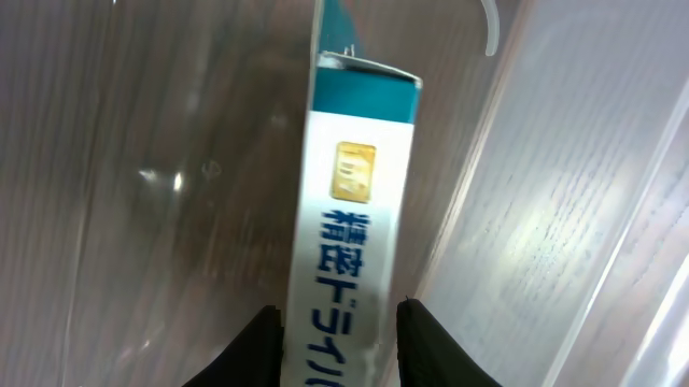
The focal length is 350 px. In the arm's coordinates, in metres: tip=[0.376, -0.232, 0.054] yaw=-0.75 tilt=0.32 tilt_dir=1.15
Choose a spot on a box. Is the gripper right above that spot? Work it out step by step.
Box: at (355, 204)
Going straight down, the gripper lands at: (344, 317)
Gap right in the image ≈ 0.003 m
Gap up in the image ≈ 0.033 m
Image right, in the arm's axes = (cos(yaw), sin(yaw)) = (cos(-0.75), sin(-0.75)) = (0.732, -0.682)
Image up, in the arm's axes = (-sin(yaw), cos(yaw)) = (0.682, 0.732)
Move = gap right * image right + gap up * image up = 0.003 * (0.732, -0.682) + 0.033 * (0.682, 0.732) = (0.025, 0.022) m
New position = tip + move = (0.376, -0.232) + (0.025, 0.022) = (0.401, -0.210) m
Length of the move = sqrt(0.025^2 + 0.022^2) = 0.033 m
Lined up (within 0.02 m)? 0.033 >= 0.02, so no
